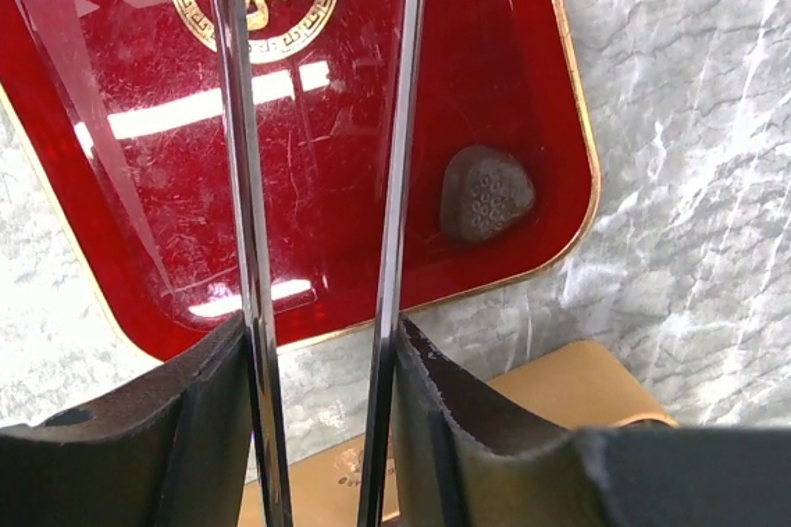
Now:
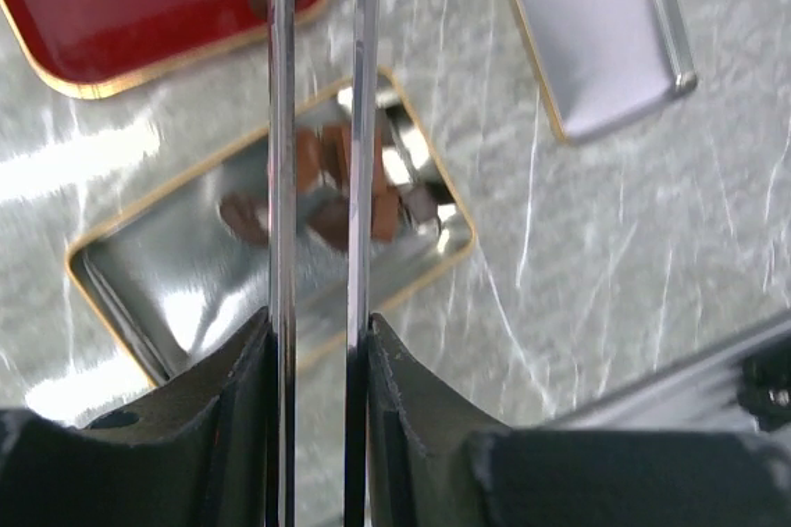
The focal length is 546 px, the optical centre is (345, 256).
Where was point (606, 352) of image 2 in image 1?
out of view
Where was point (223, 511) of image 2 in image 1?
on the gripper
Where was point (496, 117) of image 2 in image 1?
out of view
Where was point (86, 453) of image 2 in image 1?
on the gripper
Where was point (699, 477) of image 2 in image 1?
on the gripper
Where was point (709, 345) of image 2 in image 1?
out of view
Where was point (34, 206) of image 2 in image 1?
hidden
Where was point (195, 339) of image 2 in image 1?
out of view
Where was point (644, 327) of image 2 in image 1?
out of view
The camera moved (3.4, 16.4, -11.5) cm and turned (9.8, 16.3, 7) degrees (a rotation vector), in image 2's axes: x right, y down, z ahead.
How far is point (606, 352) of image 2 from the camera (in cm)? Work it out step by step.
Match in image 1: out of view, so can't triangulate
Estimated depth ~ 40.1 cm
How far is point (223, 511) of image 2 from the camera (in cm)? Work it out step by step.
Match in image 1: it moves with the camera, so can't triangulate
Estimated depth ~ 7.6 cm
